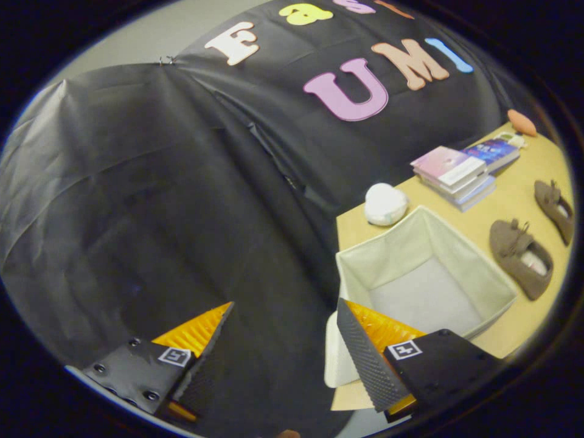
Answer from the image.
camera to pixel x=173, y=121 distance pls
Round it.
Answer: 51 centimetres.
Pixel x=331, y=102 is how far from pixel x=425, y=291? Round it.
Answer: 85 centimetres.
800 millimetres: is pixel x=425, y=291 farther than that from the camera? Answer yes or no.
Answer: No.
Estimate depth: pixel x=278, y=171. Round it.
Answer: 83 centimetres.
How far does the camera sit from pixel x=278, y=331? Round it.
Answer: 48 centimetres.
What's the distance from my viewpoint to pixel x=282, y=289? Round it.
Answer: 58 centimetres.
